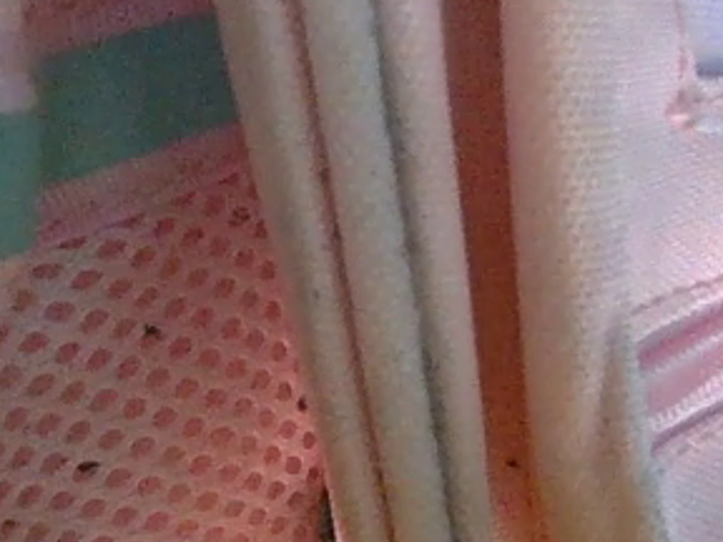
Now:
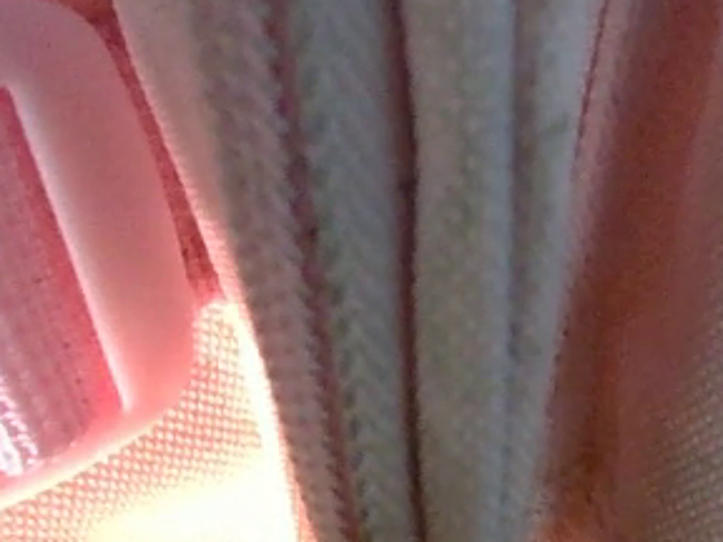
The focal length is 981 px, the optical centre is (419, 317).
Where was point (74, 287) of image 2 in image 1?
out of view
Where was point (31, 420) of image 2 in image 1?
out of view
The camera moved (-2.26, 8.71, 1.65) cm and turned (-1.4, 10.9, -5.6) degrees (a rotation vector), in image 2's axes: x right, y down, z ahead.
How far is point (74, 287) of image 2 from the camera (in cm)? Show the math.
Match in image 1: out of view, so can't triangulate
Depth ≈ 9.0 cm
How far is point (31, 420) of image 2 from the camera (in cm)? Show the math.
Match in image 1: out of view, so can't triangulate
Depth ≈ 9.0 cm
